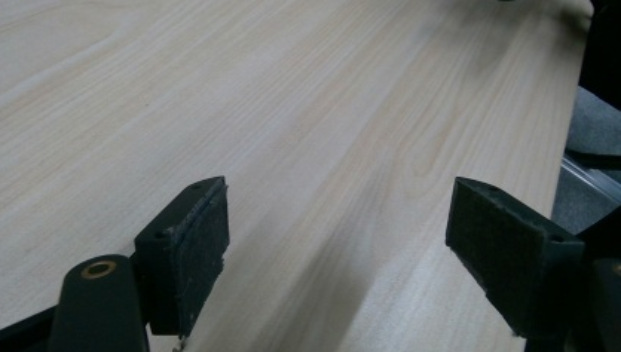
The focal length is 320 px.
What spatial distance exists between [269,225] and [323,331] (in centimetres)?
4.3

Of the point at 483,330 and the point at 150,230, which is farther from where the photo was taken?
the point at 483,330

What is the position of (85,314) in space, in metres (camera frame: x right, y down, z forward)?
(-0.037, 0.023, 0.052)

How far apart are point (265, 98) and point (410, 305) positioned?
0.111 m

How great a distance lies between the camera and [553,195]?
0.561ft

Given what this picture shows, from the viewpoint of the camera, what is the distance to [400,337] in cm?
11.6

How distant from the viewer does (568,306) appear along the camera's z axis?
0.217 ft

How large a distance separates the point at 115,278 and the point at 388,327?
9.4 cm

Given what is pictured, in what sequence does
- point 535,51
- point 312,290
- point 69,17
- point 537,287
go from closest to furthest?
point 537,287 → point 312,290 → point 69,17 → point 535,51

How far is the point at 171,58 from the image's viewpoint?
15.4 centimetres

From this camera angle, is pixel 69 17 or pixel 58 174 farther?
pixel 69 17

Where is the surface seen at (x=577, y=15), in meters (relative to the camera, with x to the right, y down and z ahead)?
(0.240, -0.144, 0.289)

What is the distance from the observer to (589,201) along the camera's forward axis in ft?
3.743

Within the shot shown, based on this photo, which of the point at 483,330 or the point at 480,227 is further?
the point at 483,330

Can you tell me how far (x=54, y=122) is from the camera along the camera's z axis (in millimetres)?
124

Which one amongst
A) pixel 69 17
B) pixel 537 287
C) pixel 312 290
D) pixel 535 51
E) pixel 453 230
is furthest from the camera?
pixel 535 51

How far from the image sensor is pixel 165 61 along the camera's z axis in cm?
15.2

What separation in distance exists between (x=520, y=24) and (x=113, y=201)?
1.011 ft

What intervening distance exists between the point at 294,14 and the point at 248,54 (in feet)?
0.158

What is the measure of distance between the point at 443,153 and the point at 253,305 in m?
0.119

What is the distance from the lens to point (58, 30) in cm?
14.6

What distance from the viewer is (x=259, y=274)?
0.115 m

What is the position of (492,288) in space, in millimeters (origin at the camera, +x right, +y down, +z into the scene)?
(45, 28, 79)
